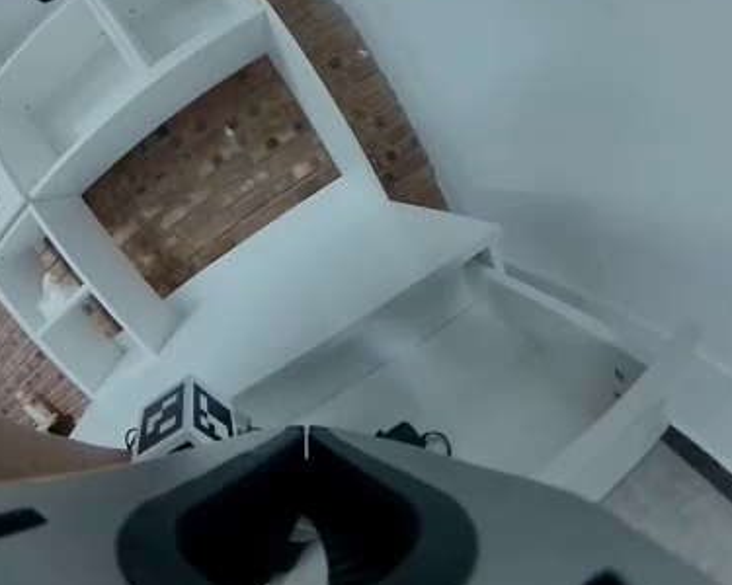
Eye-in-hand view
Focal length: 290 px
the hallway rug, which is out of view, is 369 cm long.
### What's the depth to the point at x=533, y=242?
80.5 centimetres, roughly.

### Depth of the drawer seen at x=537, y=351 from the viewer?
Somewhere near 34.8 centimetres.

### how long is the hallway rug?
369 cm

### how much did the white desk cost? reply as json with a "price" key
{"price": "can't tell from the photo"}

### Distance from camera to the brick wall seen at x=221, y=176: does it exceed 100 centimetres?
no

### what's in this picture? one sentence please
a gripper's view of a white desk with its drawer pulled open, with white shelves above it, brick behind and a cube with black and white markers nearby.

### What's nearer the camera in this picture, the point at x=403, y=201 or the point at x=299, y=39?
The nearer one is the point at x=299, y=39.

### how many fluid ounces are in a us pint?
there are 16 us fluid ounces in a us pint.

